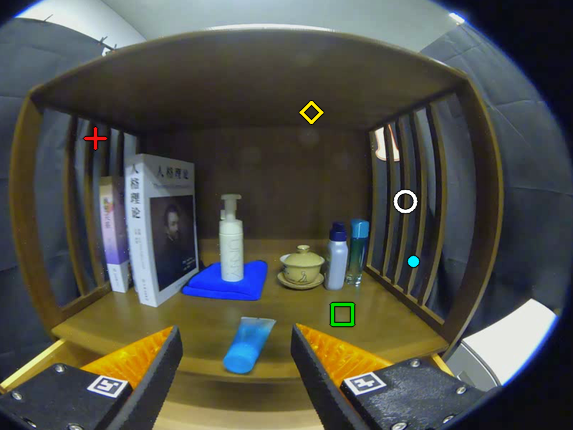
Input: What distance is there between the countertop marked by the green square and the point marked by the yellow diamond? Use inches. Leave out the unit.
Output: 15.6
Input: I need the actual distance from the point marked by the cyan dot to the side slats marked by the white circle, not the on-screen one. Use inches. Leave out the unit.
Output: 4.6
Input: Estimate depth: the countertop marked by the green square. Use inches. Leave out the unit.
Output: 12.7
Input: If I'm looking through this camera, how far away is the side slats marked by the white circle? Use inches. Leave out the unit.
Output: 14.6
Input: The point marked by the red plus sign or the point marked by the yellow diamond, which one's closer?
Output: point marked by the red plus sign
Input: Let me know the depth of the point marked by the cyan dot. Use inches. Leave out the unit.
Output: 13.3
